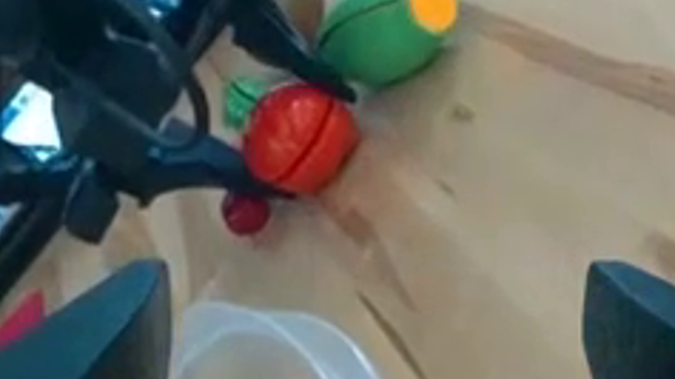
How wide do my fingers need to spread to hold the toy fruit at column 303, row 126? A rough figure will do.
Approximately 2 inches
